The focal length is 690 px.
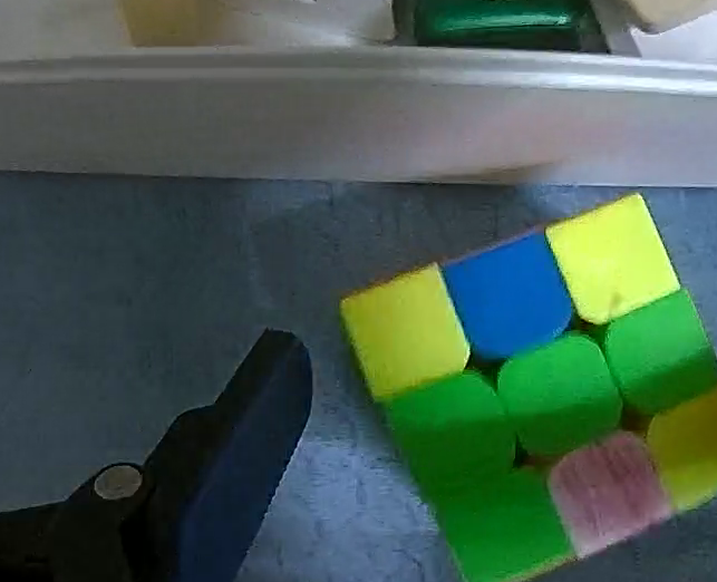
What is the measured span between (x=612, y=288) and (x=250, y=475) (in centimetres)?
6.3

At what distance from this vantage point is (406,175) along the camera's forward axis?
152 millimetres

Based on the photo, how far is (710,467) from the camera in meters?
0.10

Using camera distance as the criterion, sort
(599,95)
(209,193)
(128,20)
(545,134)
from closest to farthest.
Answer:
1. (599,95)
2. (545,134)
3. (128,20)
4. (209,193)

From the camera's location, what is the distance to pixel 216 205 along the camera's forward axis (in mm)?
169

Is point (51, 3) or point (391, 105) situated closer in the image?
point (391, 105)

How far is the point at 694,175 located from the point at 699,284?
2.9 centimetres

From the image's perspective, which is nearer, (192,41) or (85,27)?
(192,41)

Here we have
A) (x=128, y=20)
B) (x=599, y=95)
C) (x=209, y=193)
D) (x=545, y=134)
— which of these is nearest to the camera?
(x=599, y=95)

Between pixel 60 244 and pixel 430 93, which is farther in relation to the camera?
pixel 60 244

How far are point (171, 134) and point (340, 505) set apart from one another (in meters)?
0.09

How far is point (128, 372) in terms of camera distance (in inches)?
6.59

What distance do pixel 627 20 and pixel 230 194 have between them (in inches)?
4.09

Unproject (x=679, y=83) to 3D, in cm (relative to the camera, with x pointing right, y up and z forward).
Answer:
(4.1, 2.6, 7.9)

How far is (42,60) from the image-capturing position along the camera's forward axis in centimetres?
9.0

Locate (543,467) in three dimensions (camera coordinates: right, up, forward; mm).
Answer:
(28, -28, 103)

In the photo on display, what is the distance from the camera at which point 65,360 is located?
0.558 ft

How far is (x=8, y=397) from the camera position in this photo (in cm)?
17.2

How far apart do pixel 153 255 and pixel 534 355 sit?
0.10 metres

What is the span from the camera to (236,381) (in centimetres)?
10.7

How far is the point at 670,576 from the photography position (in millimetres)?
145

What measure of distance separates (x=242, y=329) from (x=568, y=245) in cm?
8.7

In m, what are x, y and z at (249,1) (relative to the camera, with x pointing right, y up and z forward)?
(-0.030, 0.072, 0.163)
